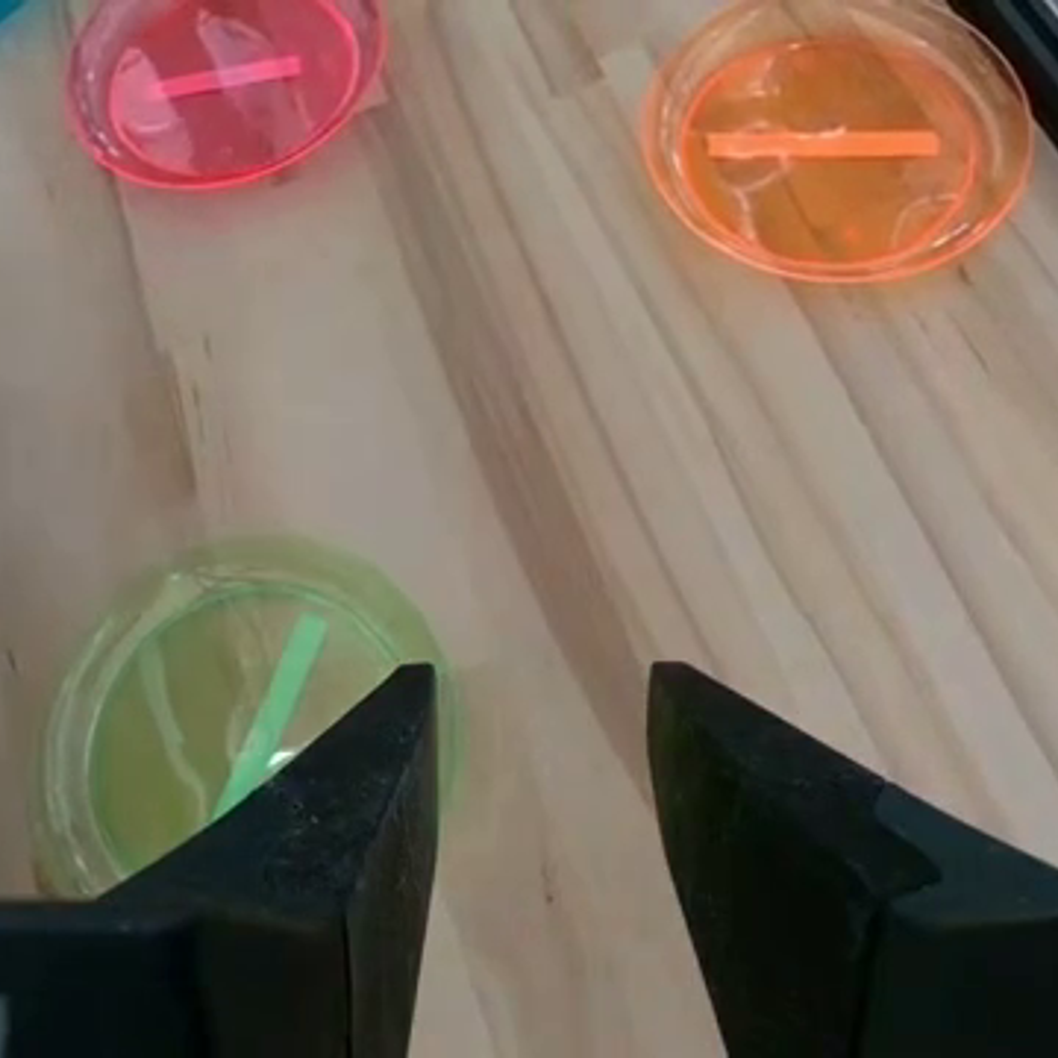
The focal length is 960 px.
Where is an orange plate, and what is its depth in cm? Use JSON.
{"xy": [839, 121], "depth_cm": 41.8}
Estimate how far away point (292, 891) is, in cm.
5.8
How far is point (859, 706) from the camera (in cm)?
33.3
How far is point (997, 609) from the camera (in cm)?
34.0
